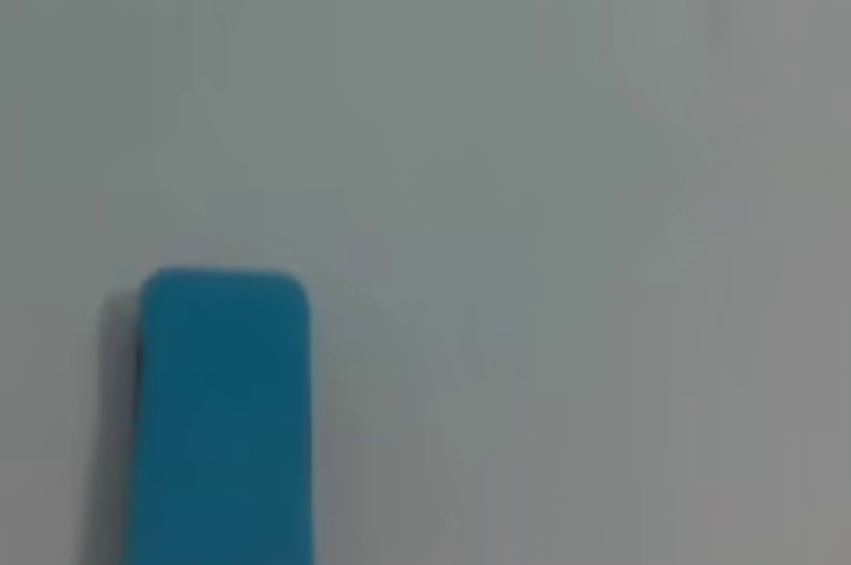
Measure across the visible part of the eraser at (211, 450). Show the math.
Actual span ≈ 4.5 cm
Edges: (129, 450), (312, 450)
Apparent span = 312 - 129 = 183 px
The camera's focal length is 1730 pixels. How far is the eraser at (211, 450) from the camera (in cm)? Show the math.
Depth = focal length * actual span / apparent span = 1730 * 4.5 / 183 = 42.5 cm
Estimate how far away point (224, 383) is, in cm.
44.2
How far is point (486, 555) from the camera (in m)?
0.434
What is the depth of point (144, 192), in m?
0.503
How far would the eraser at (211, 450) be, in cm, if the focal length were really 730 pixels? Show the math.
Depth = focal length * actual span / apparent span = 730 * 4.5 / 183 = 18.0 cm
